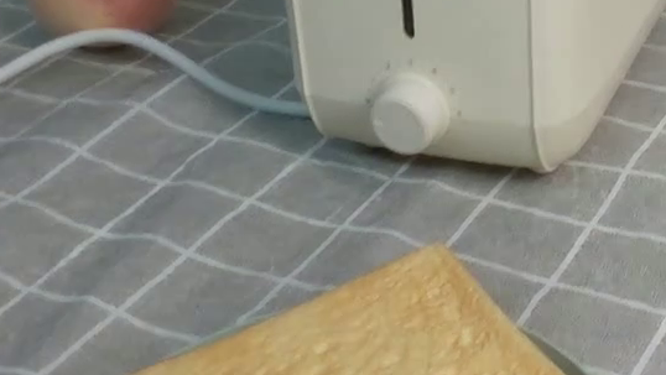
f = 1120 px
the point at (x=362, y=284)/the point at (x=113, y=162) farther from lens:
The point at (x=113, y=162).
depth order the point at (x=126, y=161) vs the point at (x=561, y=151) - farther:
The point at (x=126, y=161).
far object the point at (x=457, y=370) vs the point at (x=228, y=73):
The point at (x=228, y=73).
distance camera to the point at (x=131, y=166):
54.0 cm.
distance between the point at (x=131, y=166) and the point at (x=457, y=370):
24.5 cm.
